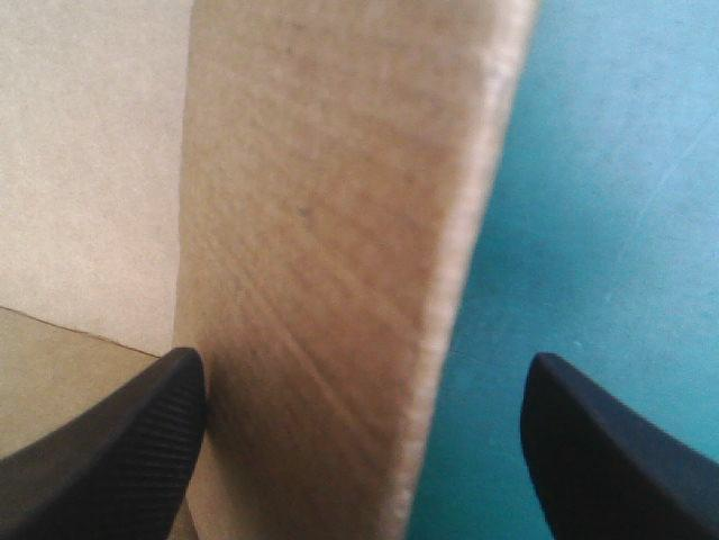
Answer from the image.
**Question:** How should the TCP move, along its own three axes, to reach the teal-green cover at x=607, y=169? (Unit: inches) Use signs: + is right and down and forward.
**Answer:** 2.6, -1.5, 1.8

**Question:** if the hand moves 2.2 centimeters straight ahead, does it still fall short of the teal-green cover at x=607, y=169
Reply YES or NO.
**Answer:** YES.

